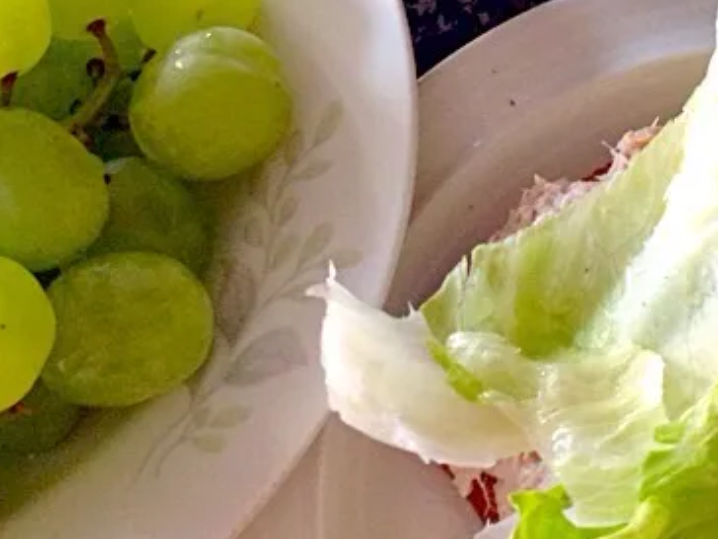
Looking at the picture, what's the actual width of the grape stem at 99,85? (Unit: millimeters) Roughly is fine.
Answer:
3 mm.
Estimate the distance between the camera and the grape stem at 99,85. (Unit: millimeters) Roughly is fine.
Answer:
371 mm.
